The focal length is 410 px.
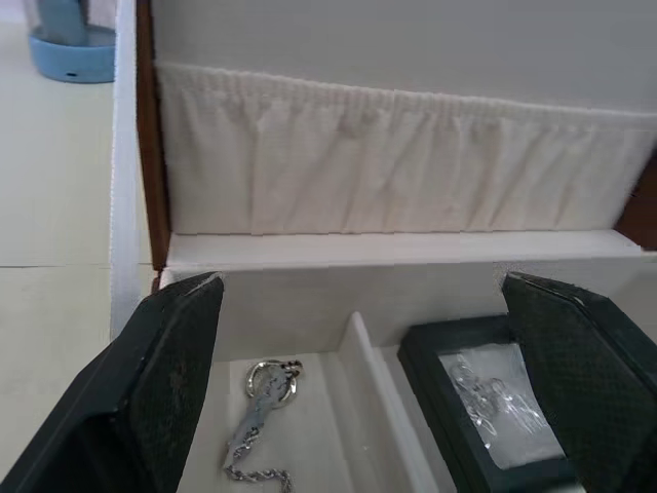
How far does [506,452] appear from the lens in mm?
144

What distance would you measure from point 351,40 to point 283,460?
5.65 inches

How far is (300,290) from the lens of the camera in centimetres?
14.6

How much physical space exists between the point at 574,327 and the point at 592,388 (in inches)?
0.42

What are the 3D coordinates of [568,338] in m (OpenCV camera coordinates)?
(0.044, 0.017, 0.074)

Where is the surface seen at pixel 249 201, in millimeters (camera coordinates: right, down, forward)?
(-29, -16, 149)

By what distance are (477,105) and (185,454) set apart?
0.478 ft

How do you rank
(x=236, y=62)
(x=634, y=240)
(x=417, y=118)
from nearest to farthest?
(x=236, y=62)
(x=417, y=118)
(x=634, y=240)

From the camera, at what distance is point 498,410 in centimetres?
15.6

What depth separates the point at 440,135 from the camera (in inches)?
6.07

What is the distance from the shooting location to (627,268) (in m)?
0.186

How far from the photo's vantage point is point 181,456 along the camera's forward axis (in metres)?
0.072

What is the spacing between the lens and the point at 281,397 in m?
0.155

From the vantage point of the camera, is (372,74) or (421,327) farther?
(421,327)

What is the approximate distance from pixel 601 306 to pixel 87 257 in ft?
0.729

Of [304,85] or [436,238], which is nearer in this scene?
[304,85]

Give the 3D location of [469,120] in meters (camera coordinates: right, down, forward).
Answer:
(0.054, -0.047, 0.154)

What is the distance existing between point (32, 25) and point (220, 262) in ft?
1.134

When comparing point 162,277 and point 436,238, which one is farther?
point 436,238

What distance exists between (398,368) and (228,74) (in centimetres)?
13.1

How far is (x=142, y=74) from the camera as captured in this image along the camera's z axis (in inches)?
4.56

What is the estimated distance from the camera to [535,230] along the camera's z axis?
0.192 meters

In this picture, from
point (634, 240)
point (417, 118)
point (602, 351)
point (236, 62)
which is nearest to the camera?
point (602, 351)
